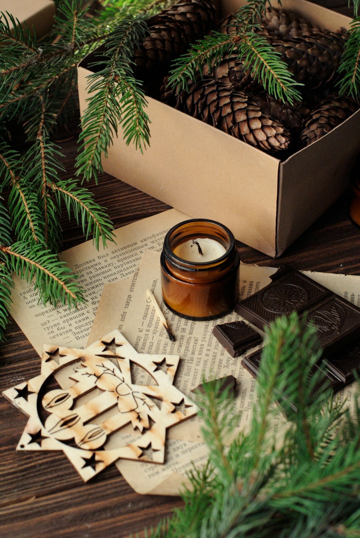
Hey, how wide's the amber glass candle jar? In inches, please. Just the number. Answer: 2.2
Estimate the physical length of the wooden matchstick from the picture. In inches, please. Just the number. Answer: 1.7
What is the direct line distance between the broken chocolate piece located at (322, 383) and the embossed chocolate square located at (282, 298)? In inches, please. Just the number. Answer: 3.0
Give me the depth of the broken chocolate piece located at (322, 383). In inches, please. Just the number. Answer: 20.8
